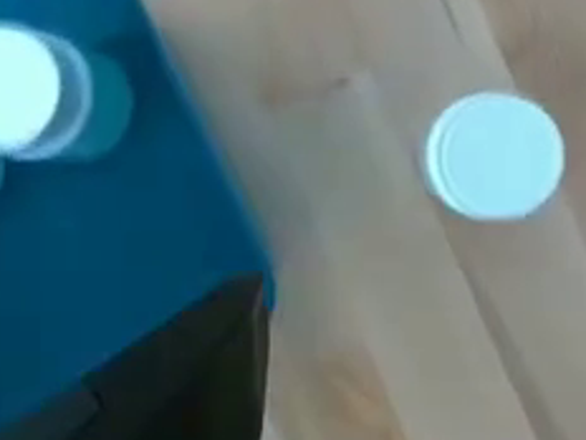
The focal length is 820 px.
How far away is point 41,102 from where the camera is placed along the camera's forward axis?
237mm

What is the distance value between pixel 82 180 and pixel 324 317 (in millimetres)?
103

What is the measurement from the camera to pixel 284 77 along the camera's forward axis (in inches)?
11.98

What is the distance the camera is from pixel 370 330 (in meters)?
0.309

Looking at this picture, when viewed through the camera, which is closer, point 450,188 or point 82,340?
point 450,188

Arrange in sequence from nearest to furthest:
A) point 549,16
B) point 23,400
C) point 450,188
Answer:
point 450,188, point 549,16, point 23,400

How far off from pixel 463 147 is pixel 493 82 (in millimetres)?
78

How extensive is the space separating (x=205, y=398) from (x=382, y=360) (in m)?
0.238

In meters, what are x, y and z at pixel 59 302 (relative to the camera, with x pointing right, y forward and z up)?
(-0.086, 0.316, -0.030)

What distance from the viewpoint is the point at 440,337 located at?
30.8cm

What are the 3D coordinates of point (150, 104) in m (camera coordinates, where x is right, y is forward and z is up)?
(-0.052, 0.308, 0.043)

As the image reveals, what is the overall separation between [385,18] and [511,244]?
9.7 cm

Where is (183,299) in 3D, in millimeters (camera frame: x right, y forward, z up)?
(-40, 312, -29)

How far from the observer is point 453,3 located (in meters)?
0.298

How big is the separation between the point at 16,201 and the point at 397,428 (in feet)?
0.544

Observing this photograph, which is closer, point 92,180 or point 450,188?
point 450,188

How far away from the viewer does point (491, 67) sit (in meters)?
0.298

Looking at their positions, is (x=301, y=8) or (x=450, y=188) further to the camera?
(x=301, y=8)

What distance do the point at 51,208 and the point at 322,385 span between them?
12.0cm

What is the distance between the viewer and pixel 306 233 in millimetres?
308

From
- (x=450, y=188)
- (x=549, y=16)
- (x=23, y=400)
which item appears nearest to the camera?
(x=450, y=188)

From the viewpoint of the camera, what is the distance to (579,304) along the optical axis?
303mm

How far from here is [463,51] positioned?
0.299 meters
